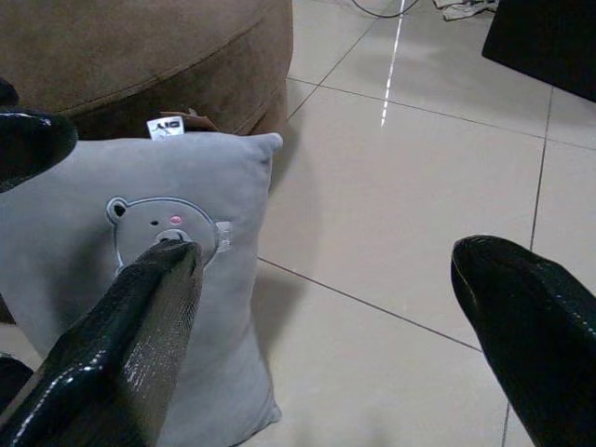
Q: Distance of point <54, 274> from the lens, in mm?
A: 307 mm
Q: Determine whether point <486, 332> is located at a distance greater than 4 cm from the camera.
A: Yep
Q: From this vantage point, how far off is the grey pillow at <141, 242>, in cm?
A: 30.2 cm
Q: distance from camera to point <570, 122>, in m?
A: 0.885 m
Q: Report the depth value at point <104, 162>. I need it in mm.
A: 304 mm
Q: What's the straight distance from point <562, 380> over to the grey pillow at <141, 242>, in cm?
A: 29.1 cm
